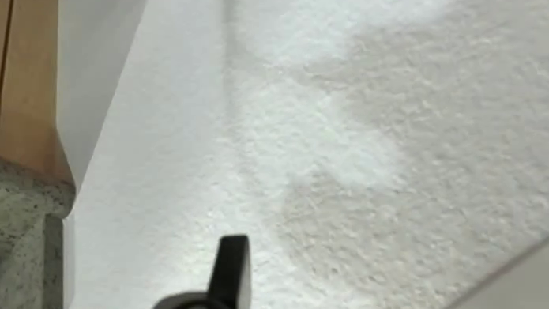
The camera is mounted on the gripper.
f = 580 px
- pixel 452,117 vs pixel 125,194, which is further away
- Pixel 125,194
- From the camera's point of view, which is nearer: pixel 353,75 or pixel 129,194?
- Pixel 353,75
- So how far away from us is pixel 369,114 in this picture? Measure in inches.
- About 11.0 inches
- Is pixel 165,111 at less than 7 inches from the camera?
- No
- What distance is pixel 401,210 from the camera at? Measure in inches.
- About 9.4 inches
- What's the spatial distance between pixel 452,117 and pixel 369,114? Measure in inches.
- About 1.9 inches
